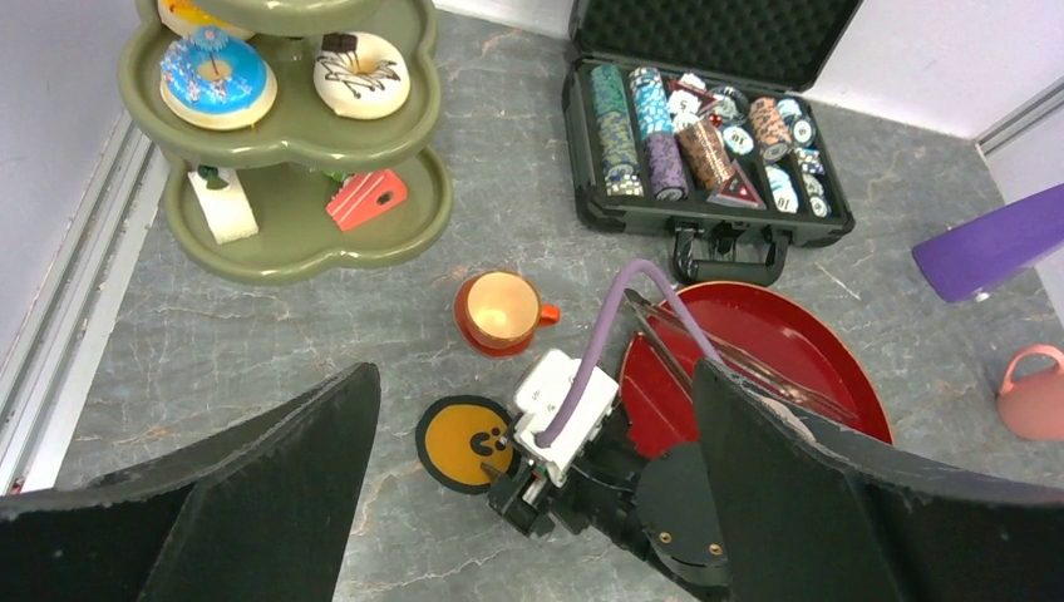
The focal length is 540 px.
Input: In a right-to-left scan of the image, is the blue donut seen at (216,97) met after or before the midpoint?
Output: after
Input: If the camera turned away from the blue donut seen at (216,97) by mistake, from which edge of the view would the blue donut seen at (216,97) leave, left or right?
Output: left
Input: Which vertical line of a 3x3 composition grid lies farther from the white donut seen at (360,65): left or right?
Output: right
